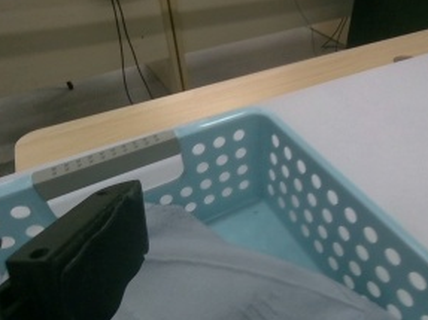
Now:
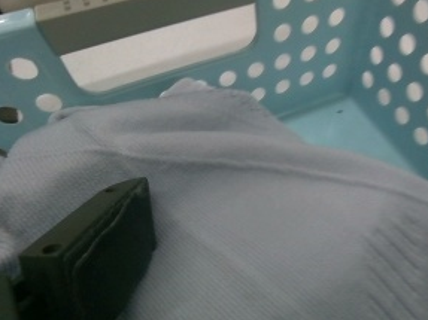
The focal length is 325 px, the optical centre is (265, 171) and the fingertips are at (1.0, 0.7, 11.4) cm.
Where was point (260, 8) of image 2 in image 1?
[184, 155]
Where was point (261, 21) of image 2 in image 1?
[186, 163]
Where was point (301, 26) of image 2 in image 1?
[216, 161]
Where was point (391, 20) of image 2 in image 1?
[274, 155]
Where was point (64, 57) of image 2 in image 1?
[50, 201]
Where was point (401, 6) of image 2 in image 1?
[278, 148]
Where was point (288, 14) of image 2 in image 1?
[205, 156]
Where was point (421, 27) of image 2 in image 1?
[289, 162]
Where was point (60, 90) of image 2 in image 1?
[44, 221]
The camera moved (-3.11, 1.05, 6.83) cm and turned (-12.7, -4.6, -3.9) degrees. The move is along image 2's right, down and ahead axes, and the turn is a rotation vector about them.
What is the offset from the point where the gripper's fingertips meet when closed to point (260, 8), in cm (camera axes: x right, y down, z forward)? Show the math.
Match in image 1: (184, 155)
Lens distortion: small
With the camera's turn undone = (184, 155) rotated by (12.7, 4.6, 3.9) degrees = (213, 77)
Disparity in y = 77 - 8 = 69 px
Pixels from centre = 77 - 171 = -94 px
Depth = (focal length * move down - pixels from centre * move ahead) / disparity = (325 * 1.05 - (-94) * 6.83) / 69 = (341.25 - (-642.02)) / 69 = 983.27 / 69 = 14.3 cm
Right of the camera = (x - centre x) * depth / focal length = (260 - 265) * 14.3 / 325 = -0.2 cm
Down from the camera = (y - centre y) * depth / focal length = (8 - 171) * 14.3 / 325 = -7.2 cm
From the fingertips = (right, down, depth) - fingertips = (-0.2, -7.2, 14.3) - (1.0, 0.7, 11.4) = (-1.2, -7.9, 2.9) cm
Between the fingers? no
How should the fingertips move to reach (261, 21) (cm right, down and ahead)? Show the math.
Match in image 1: (186, 163)
Lens distortion: small
With the camera's turn undone = (186, 163) rotated by (12.7, 4.6, 3.9) degrees = (214, 85)
Disparity in y = 85 - 21 = 64 px
Pixels from centre = 85 - 171 = -86 px
Depth = (focal length * move down - pixels from centre * move ahead) / disparity = (325 * 1.05 - (-86) * 6.83) / 64 = (341.25 - (-587.38)) / 64 = 928.63 / 64 = 14.5 cm
Right of the camera = (x - centre x) * depth / focal length = (261 - 265) * 14.5 / 325 = -0.2 cm
Down from the camera = (y - centre y) * depth / focal length = (21 - 171) * 14.5 / 325 = -6.7 cm
From the fingertips = (right, down, depth) - fingertips = (-0.2, -6.7, 14.5) - (1.0, 0.7, 11.4) = (-1.2, -7.4, 3.1) cm
Between the fingers? no
